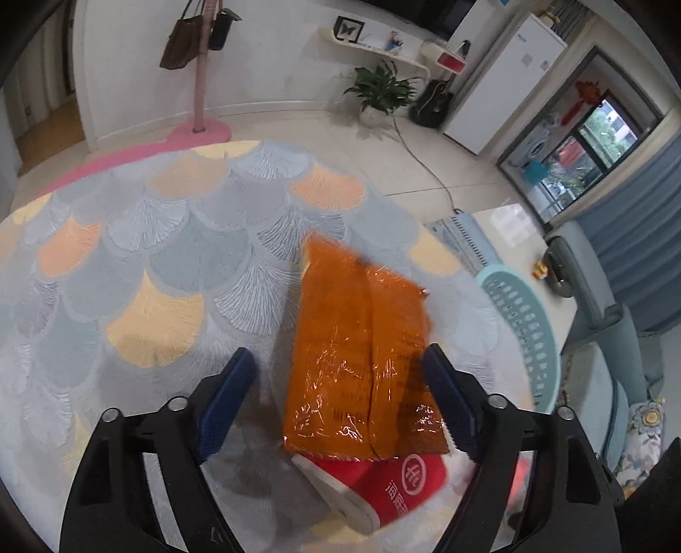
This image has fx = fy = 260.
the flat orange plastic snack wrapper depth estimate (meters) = 0.103
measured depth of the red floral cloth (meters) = not found
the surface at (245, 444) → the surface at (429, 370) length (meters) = 0.090
